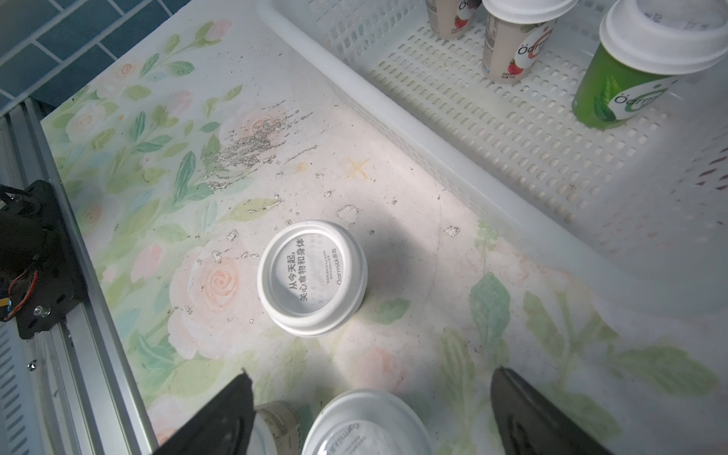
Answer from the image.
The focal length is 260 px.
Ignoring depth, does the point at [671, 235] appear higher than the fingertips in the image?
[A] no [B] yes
B
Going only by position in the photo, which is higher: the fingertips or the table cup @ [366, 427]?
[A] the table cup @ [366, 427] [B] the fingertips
B
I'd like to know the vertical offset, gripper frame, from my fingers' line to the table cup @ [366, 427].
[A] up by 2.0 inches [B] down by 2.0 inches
B
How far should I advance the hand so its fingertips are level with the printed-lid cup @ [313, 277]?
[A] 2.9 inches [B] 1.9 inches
A
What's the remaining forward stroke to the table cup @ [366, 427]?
0.5 inches.
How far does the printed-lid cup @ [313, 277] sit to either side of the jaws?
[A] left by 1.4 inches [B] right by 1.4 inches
A
